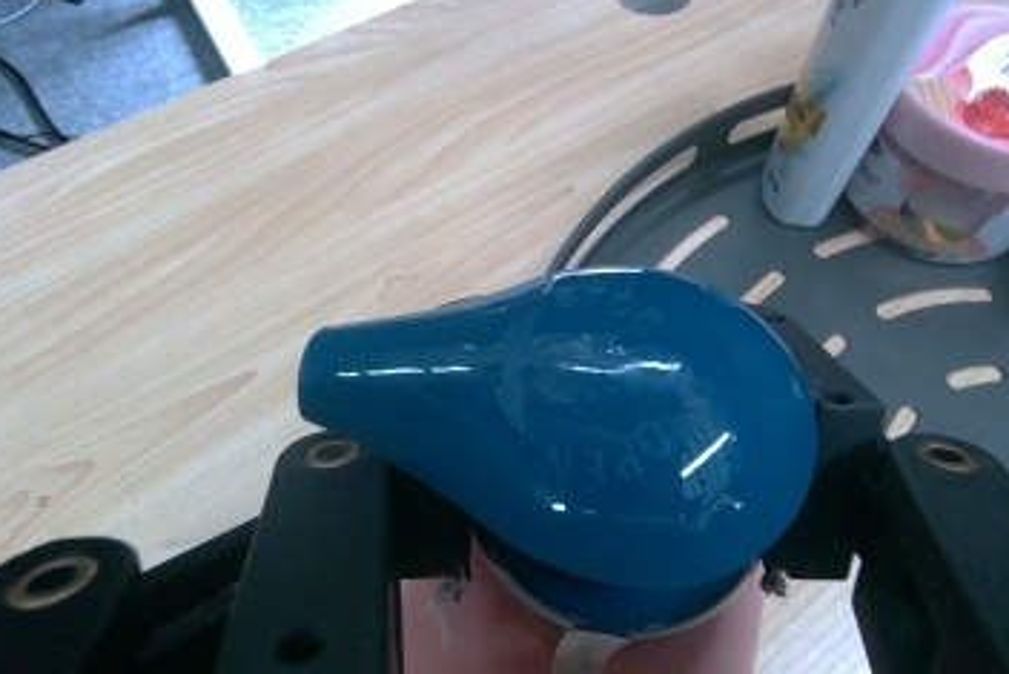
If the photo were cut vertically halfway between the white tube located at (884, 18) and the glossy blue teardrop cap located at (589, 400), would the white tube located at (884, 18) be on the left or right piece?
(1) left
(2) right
2
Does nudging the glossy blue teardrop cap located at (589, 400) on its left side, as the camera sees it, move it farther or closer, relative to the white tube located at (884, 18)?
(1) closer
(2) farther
1
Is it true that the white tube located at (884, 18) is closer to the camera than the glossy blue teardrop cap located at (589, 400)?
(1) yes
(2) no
2
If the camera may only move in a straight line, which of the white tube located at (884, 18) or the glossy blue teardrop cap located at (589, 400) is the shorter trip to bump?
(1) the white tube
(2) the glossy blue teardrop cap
2
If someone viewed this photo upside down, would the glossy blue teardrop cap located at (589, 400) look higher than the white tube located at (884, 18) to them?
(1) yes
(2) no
1
